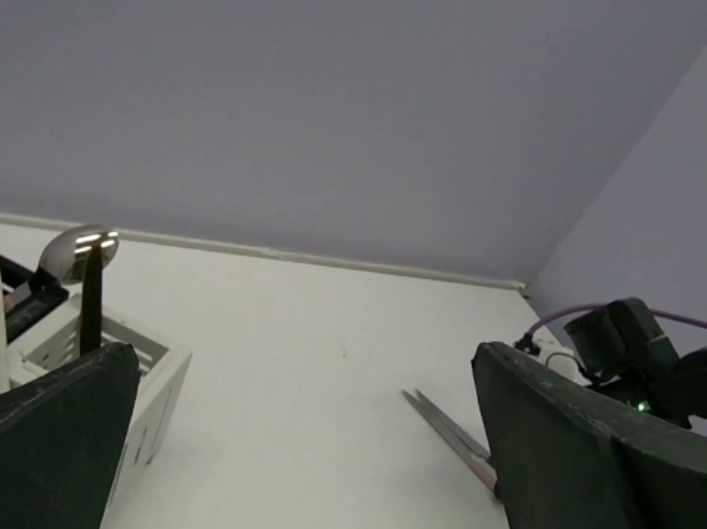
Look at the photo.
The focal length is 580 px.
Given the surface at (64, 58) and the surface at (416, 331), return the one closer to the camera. the surface at (64, 58)
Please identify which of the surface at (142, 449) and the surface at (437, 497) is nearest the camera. the surface at (142, 449)
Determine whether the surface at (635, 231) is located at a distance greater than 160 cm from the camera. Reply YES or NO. NO
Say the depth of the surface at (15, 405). 9 cm
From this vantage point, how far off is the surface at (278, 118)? 77 cm
